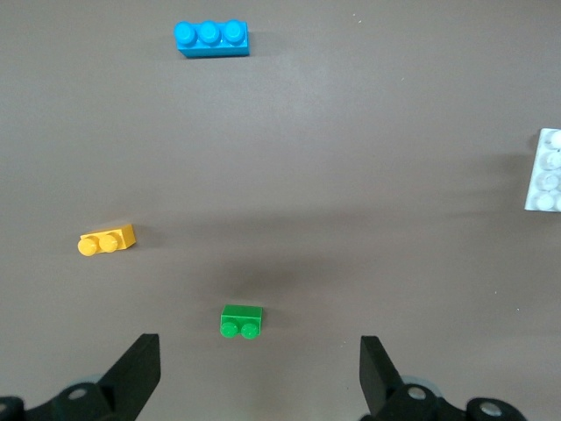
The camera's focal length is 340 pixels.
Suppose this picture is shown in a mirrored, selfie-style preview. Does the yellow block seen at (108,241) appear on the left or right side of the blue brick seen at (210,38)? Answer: Right.
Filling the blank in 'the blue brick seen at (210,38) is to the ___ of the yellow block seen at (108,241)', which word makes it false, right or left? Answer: Left.
